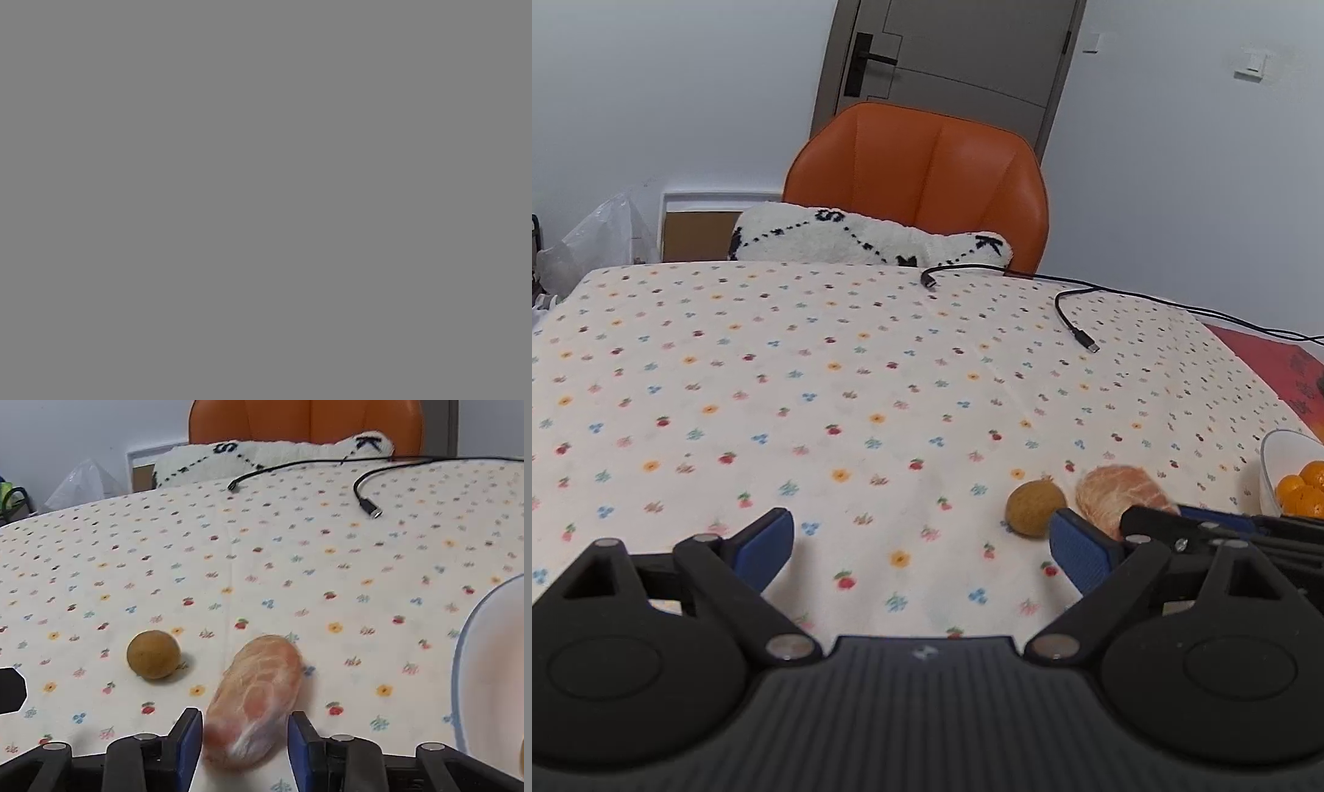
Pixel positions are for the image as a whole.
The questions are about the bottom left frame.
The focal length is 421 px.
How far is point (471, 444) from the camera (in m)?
1.377
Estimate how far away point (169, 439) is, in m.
1.539
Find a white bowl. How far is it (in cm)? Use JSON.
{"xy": [468, 675], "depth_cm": 13.7}
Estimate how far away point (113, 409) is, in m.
1.453
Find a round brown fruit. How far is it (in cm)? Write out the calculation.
Position in the image: (153, 654)
Opposite edges: (127, 663), (180, 648)
Span in the image = sqrt((180 - 127)^2 + (663 - 648)^2) = 55 px
Physical span ≈ 2.8 cm
Depth = focal length * physical span / span in the image = 421 * 2.8 / 55 = 21.4 cm
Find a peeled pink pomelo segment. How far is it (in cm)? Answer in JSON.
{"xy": [255, 697], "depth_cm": 14.6}
